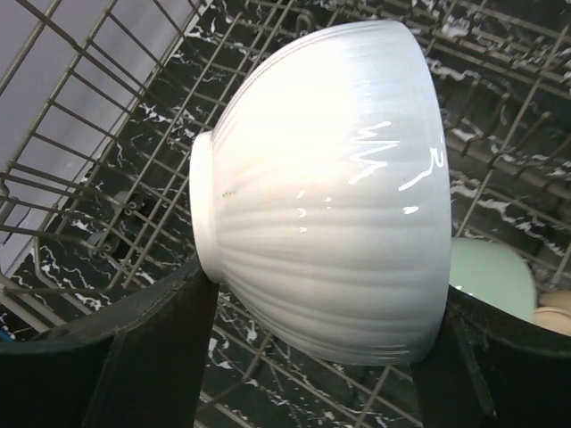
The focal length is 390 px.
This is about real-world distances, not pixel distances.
The estimated distance from point (554, 324) to point (402, 386) is 17 cm.
Comparing point (224, 216) with point (554, 324), the object at greater depth is point (554, 324).
Along the camera's viewing axis, point (101, 332) is 8 cm out.
Between point (149, 124) and point (402, 386), the one that lies farther from the camera is point (149, 124).
Measured from the camera, point (30, 280) is 48 cm away.
